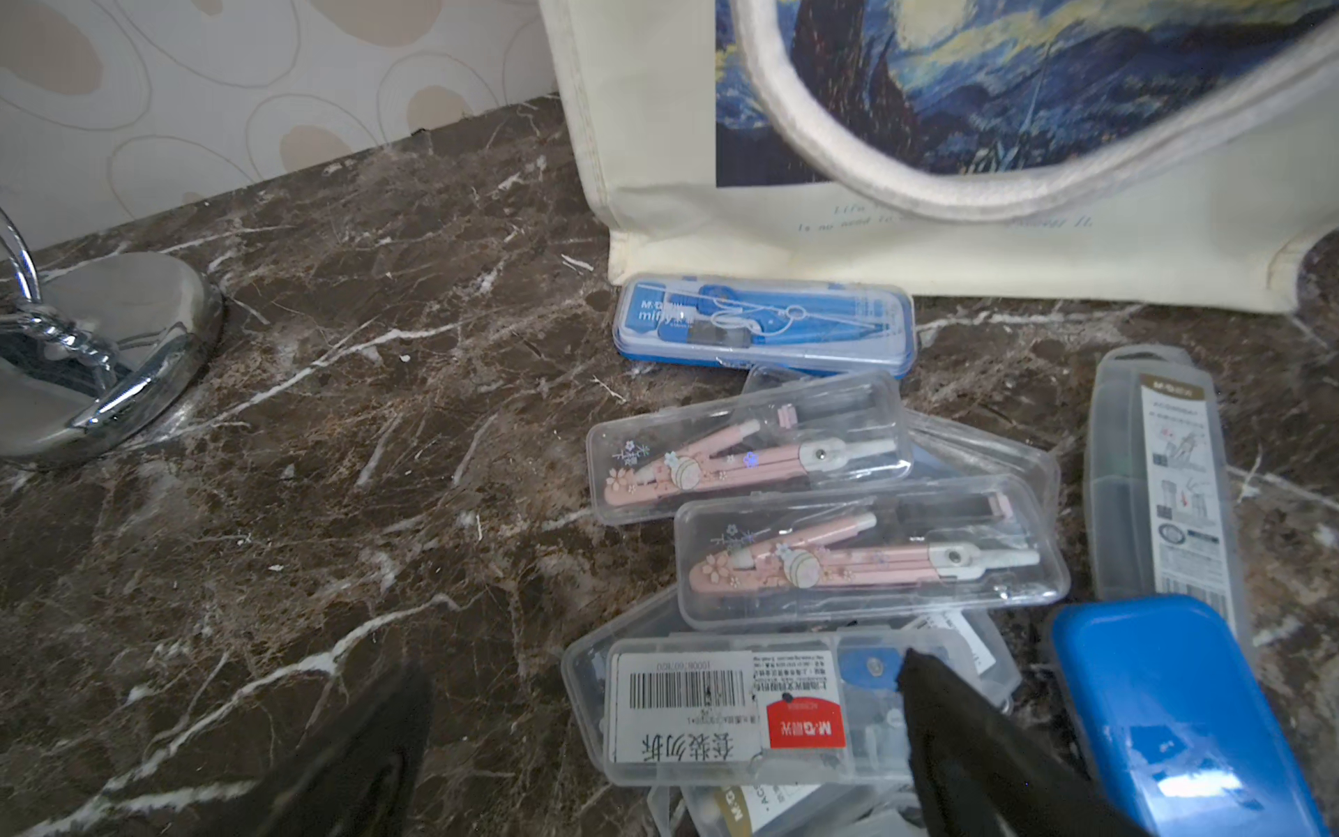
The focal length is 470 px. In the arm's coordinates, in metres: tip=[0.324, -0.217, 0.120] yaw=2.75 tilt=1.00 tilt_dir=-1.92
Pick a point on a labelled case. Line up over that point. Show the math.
Labelled case: pixel (689, 710)
Going straight down, the gripper lands at: (681, 694)
Offset right in the image: about 0.002 m
Offset up in the image: about -0.005 m
Image right, in the arm's axes = (cos(yaw), sin(yaw)) = (cos(2.75), sin(2.75)) = (-0.924, 0.382)
Image up, in the arm's axes = (-sin(yaw), cos(yaw)) = (-0.382, -0.924)
Move = offset right * image right + offset up * image up = 0.002 * (-0.924, 0.382) + (-0.005) * (-0.382, -0.924) = (0.000, 0.005) m
Goal = tip + move = (0.324, -0.217) + (0.000, 0.005) = (0.324, -0.212) m
Length of the move = sqrt(0.000^2 + 0.005^2) = 0.005 m
Lined up before the move (within 0.02 m)? 0.005 < 0.02, so yes
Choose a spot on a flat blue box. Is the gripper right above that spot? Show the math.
Flat blue box: pixel (1174, 724)
Going straight down, the gripper lands at: (681, 694)
Offset right in the image: about 0.153 m
Offset up in the image: about -0.009 m
Image right, in the arm's axes = (cos(yaw), sin(yaw)) = (cos(2.75), sin(2.75)) = (-0.924, 0.382)
Image up, in the arm's axes = (-sin(yaw), cos(yaw)) = (-0.382, -0.924)
Move = offset right * image right + offset up * image up = 0.153 * (-0.924, 0.382) + (-0.009) * (-0.382, -0.924) = (-0.138, 0.067) m
Goal = tip + move = (0.324, -0.217) + (-0.138, 0.067) = (0.186, -0.150) m
Length of the move = sqrt((-0.138)^2 + 0.067^2) = 0.153 m
Lined up (within 0.02 m)? 0.153 >= 0.02, so no
